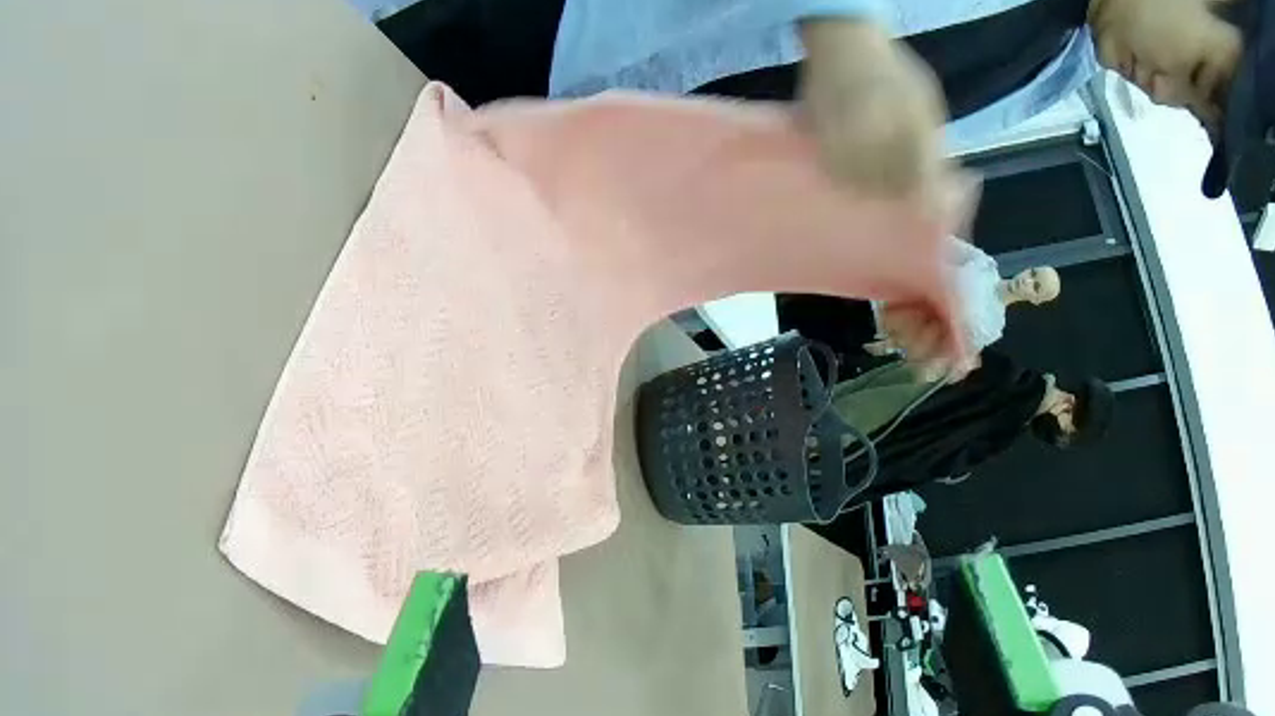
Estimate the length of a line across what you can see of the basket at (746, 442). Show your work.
Real size: about 20.9 cm
Edge pixels: (727, 351), (776, 524)
Apparent size = sqrt((776 - 727)^2 + (524 - 351)^2) = 180 px
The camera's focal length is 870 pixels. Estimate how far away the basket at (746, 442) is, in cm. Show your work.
Depth = focal length * real size / apparent size = 870 * 20.9 / 180 = 101.0 cm
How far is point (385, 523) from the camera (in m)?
0.550
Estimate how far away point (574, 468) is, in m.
0.797
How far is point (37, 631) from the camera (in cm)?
28.5
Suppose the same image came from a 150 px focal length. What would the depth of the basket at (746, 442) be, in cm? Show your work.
Depth = focal length * real size / apparent size = 150 * 20.9 / 180 = 17.4 cm
